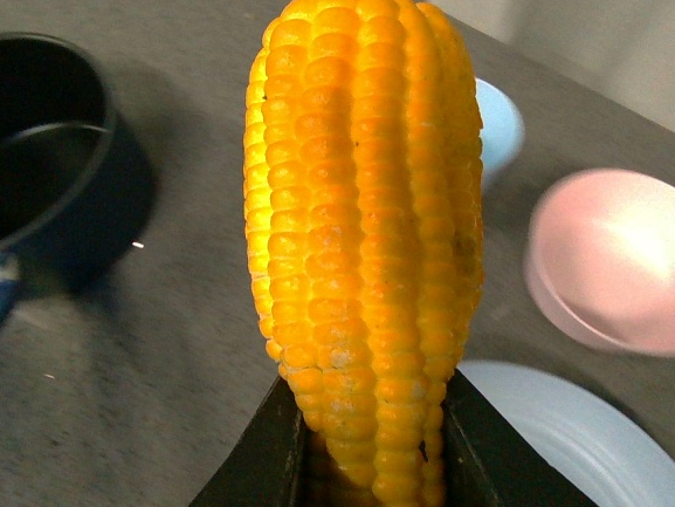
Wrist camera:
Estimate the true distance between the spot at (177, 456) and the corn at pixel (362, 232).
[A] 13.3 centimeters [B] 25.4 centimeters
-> B
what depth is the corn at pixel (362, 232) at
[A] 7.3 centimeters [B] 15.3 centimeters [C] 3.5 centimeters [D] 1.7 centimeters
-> A
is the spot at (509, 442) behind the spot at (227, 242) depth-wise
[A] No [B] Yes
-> A
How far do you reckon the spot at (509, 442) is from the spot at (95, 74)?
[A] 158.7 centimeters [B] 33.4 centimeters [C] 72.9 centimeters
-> B
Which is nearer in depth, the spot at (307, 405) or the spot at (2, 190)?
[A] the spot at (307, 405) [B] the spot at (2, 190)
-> A
